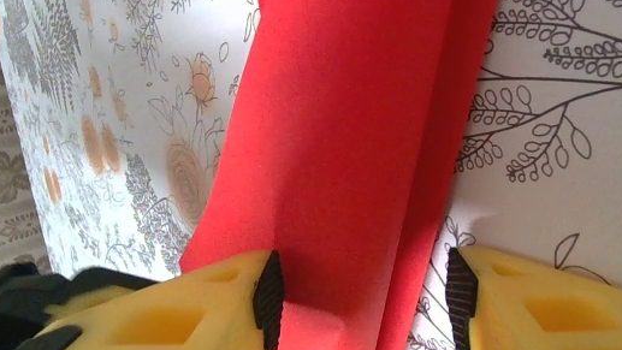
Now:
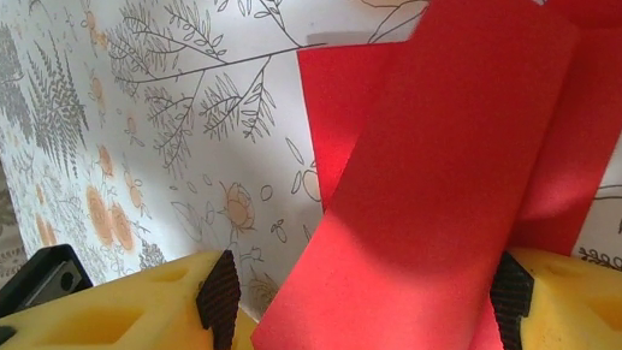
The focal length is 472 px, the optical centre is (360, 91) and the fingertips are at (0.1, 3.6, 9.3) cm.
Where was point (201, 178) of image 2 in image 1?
[171, 62]
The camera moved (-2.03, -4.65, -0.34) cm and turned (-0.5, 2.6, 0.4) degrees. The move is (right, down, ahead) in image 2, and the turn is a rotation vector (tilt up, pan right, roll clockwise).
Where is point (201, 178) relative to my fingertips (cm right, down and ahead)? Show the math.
Same point in image 1: (171, 62)
Lens distortion: small
Without the rotation = (171, 62) rotated by (0.5, -2.6, -0.4) degrees = (145, 59)
Parallax in y = 59 - 178 = -119 px
Pixels from centre = 59 - 91 = -32 px
Depth = (focal length × move down - pixels from centre × move ahead) / parallax = (472 × (-4.65) - (-32) × (-0.34)) / (-119) = (-2194.8 - 10.88) / (-119) = -2205.68 / (-119) = 18.5 cm
Right of the camera = (x - centre x) × depth / focal length = (201 - 360) × 18.5 / 472 = -6.2 cm
Down from the camera = (y - centre y) × depth / focal length = (178 - 91) × 18.5 / 472 = 3.4 cm
Offset = (right, down, depth) - fingertips = (-6.2, 3.4, 18.5) - (0.1, 3.6, 9.3) = (-6.3, -0.2, 9.2) cm
Between the fingers? no
